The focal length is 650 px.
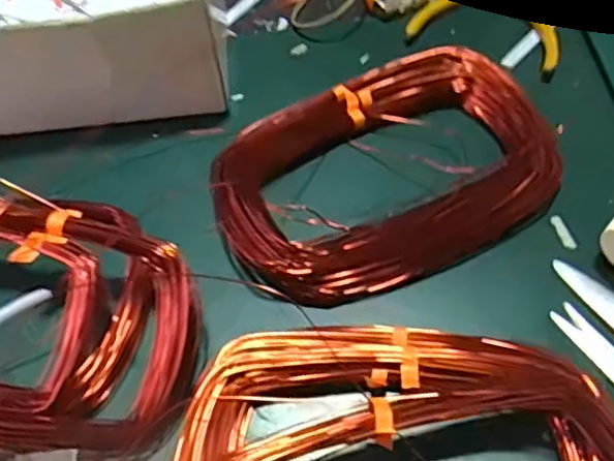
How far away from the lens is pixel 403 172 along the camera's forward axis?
36.0 cm

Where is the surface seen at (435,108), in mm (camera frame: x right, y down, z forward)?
(72, -69, 362)

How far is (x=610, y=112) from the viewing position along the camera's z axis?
36.0cm

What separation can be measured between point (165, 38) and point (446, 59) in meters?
0.151

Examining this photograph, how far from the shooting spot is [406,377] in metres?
0.273

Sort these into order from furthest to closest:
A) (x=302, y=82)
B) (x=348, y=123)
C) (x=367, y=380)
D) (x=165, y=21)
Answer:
(x=302, y=82) > (x=348, y=123) > (x=165, y=21) > (x=367, y=380)

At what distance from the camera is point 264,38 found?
417 mm

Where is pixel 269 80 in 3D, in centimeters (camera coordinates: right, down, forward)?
(-2.4, -9.4, 40.3)

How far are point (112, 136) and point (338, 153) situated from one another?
0.446ft

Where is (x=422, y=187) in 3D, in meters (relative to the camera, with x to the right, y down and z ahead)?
(0.064, -0.024, 0.356)

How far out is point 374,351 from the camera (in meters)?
0.282

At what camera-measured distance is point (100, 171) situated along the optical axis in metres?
0.390

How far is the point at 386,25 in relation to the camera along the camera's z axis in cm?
41.5

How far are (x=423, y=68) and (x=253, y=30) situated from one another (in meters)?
0.124

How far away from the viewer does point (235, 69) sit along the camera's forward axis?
0.401 metres

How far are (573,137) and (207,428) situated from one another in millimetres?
249

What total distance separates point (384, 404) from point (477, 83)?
0.624 feet

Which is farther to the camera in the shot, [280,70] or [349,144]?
[280,70]

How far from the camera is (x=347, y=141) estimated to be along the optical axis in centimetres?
36.5

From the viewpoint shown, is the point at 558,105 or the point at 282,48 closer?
the point at 558,105

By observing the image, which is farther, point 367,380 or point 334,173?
point 334,173

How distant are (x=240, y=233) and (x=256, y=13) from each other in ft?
0.619

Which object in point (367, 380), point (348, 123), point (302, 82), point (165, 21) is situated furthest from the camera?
point (302, 82)
